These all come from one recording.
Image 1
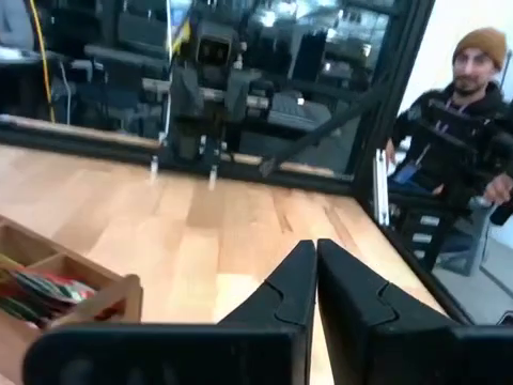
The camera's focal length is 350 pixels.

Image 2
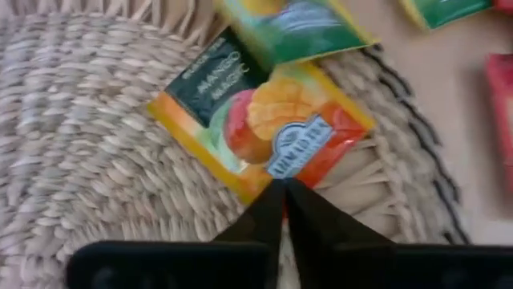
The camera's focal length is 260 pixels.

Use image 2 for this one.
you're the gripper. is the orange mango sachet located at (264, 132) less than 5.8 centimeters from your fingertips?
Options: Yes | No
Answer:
Yes
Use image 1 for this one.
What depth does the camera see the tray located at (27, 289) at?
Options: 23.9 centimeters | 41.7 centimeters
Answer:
23.9 centimeters
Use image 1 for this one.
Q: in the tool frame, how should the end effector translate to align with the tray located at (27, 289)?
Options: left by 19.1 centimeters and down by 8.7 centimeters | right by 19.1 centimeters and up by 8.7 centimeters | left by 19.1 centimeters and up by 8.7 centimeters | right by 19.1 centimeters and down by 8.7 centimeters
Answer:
left by 19.1 centimeters and down by 8.7 centimeters
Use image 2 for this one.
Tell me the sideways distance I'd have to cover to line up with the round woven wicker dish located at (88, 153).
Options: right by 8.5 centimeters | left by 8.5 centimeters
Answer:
left by 8.5 centimeters
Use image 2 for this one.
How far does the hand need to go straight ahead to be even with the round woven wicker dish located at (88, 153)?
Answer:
0.9 centimeters.
